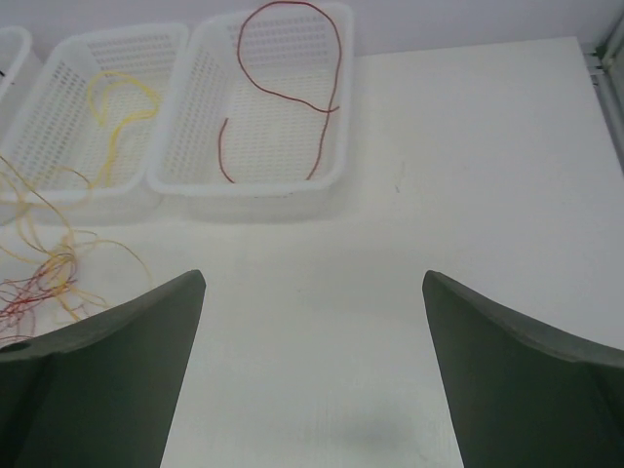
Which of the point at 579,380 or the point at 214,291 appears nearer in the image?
the point at 579,380

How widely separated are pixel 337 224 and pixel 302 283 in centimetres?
9.7

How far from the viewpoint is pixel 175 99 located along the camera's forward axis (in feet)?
1.881

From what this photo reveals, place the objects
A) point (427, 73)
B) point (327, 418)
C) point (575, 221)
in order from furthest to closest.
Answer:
point (427, 73)
point (575, 221)
point (327, 418)

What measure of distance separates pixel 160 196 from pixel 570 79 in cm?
67.6

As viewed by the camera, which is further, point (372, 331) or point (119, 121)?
point (119, 121)

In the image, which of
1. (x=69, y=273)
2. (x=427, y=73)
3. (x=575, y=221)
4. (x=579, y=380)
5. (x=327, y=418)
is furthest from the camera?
(x=427, y=73)

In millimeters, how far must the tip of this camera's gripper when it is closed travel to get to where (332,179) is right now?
316

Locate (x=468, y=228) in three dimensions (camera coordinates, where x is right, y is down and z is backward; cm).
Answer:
(19.8, -0.5, -51.0)

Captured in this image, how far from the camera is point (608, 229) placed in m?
0.493

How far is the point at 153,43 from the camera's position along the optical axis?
27.11 inches

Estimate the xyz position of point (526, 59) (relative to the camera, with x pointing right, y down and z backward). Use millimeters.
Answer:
(351, -289, -652)

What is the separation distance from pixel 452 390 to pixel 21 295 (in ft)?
2.197

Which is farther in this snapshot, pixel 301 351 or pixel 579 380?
pixel 301 351

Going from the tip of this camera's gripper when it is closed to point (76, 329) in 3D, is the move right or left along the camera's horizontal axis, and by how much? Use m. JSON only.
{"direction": "left", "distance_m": 0.055}

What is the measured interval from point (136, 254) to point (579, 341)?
594 millimetres

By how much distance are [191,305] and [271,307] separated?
36.8cm

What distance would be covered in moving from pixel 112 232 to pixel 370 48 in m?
0.545

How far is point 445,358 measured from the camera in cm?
12.7

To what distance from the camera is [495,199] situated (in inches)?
20.80

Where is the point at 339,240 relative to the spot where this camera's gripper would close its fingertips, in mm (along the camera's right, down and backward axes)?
(31, -7, -382)

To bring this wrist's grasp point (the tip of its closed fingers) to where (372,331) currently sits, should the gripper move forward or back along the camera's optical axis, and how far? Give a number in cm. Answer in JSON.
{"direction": "forward", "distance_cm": 31.3}

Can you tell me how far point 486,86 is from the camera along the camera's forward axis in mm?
634

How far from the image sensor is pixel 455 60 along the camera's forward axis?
0.672 meters

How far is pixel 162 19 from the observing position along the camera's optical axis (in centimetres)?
67.5

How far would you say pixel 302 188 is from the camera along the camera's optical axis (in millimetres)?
460

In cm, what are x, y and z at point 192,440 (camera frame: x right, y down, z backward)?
(-14.6, 24.1, -44.1)
